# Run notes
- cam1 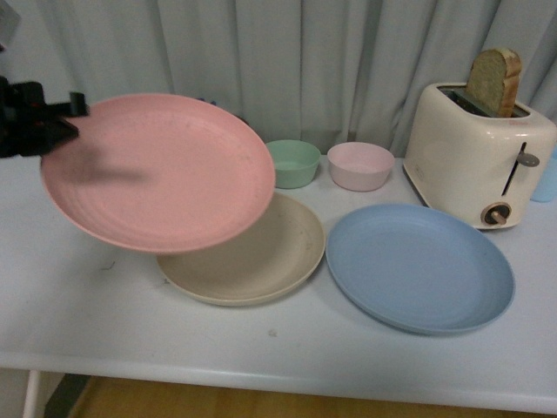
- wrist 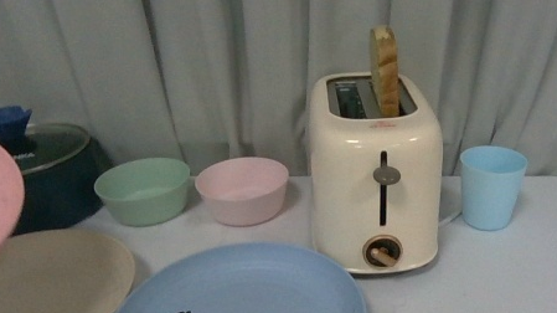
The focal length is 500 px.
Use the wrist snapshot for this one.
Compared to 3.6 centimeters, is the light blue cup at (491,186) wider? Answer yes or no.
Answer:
Yes
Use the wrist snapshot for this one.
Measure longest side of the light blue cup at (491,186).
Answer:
10.3 centimeters
